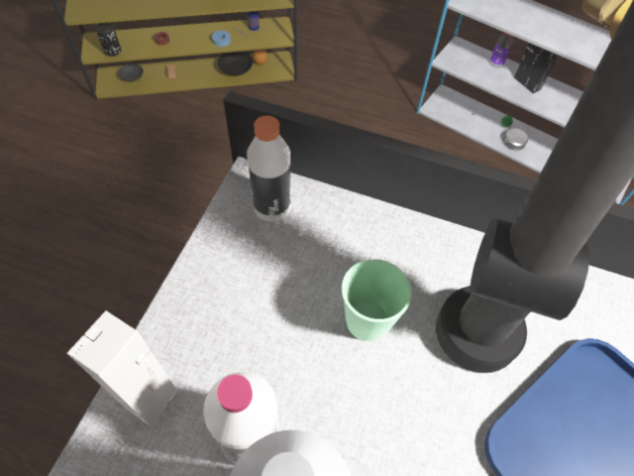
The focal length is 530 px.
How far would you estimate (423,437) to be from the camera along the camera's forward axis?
60.3 cm

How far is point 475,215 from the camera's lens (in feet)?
2.405

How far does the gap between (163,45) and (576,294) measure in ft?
6.043

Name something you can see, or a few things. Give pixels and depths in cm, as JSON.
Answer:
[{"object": "bottle", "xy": [240, 413], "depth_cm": 46.3}, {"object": "box", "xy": [124, 367], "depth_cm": 47.3}, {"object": "cup", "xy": [374, 297], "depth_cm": 67.8}]

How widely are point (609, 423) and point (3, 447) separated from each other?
1.404 metres

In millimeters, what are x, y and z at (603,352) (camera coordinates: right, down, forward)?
(361, 144, 661)

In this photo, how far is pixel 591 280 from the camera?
0.720 metres

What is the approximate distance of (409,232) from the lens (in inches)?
29.61

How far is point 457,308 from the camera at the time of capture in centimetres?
65.2

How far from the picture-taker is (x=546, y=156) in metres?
1.934

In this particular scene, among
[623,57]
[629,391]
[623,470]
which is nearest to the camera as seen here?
[623,57]

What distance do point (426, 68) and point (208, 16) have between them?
0.984 m

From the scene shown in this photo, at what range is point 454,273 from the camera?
71.9cm

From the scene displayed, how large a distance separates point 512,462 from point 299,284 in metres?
0.328

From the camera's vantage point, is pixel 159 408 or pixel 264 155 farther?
pixel 264 155

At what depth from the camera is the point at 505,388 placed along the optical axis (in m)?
0.636

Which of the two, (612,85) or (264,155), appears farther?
(264,155)

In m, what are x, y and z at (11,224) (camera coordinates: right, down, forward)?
(-0.996, -0.044, 1.713)
